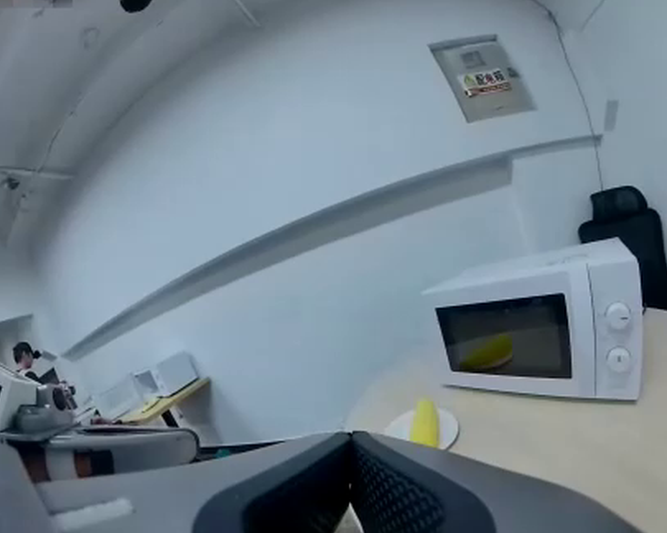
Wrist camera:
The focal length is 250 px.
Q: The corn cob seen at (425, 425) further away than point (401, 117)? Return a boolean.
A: False
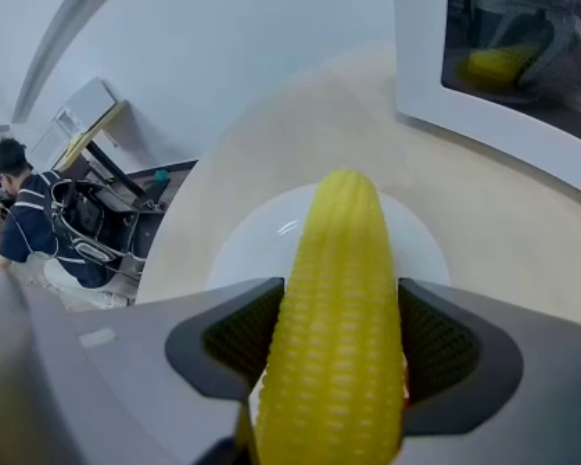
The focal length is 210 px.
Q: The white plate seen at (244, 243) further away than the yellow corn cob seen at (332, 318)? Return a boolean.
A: True
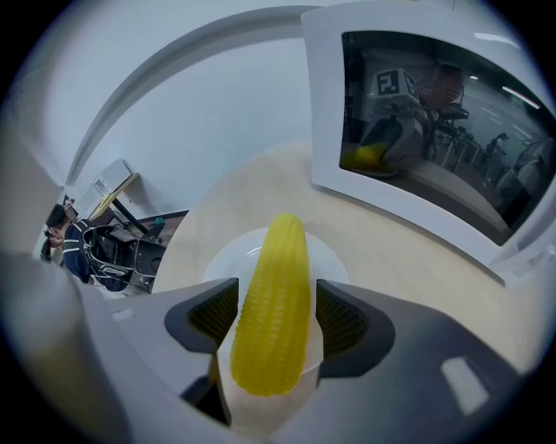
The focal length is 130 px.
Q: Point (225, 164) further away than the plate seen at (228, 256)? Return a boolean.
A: True
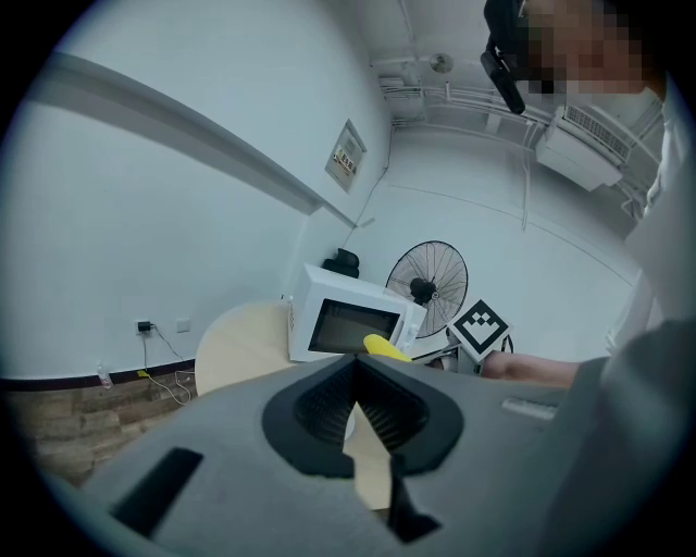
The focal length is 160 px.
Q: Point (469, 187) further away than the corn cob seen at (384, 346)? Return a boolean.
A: True
